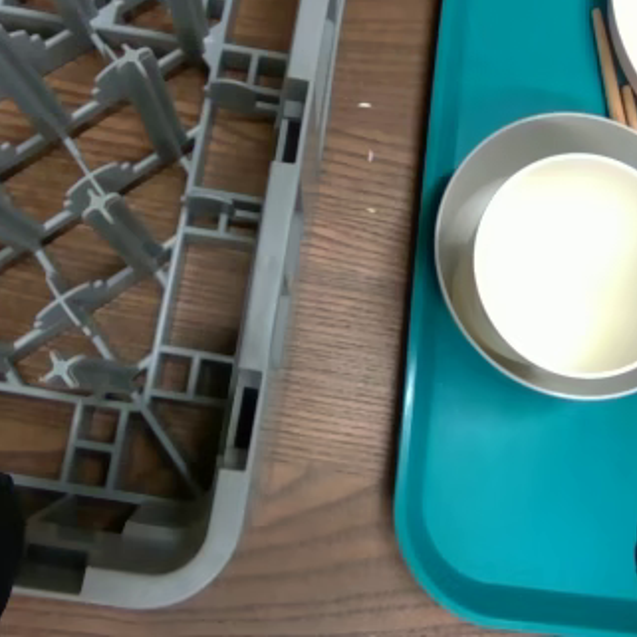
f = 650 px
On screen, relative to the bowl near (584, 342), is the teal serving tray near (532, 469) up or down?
down
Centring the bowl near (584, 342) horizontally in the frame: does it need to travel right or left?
left
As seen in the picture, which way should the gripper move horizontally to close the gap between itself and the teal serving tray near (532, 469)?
right
